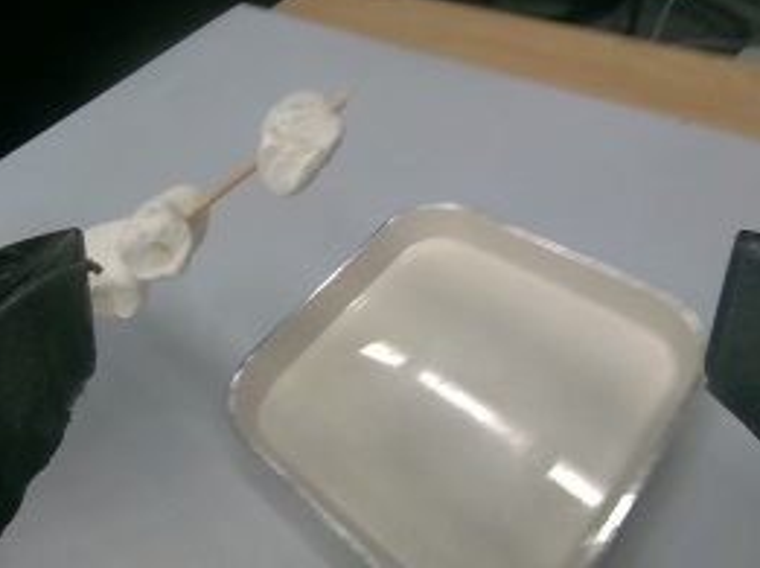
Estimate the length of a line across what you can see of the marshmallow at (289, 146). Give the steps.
True size ≈ 2.3 cm
Endpoints: (263, 173), (331, 105)
Apparent size = sqrt((331 - 263)^2 + (173 - 105)^2) = 96 px
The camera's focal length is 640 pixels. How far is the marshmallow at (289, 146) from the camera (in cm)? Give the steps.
Distance from the camera = focal length * true size / apparent size = 640 * 2.3 / 96 = 15.3 cm
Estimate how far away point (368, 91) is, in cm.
43.6
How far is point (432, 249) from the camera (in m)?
0.32
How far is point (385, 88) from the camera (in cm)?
43.5
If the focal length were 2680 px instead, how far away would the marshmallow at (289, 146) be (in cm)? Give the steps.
Distance from the camera = focal length * true size / apparent size = 2680 * 2.3 / 96 = 64.2 cm
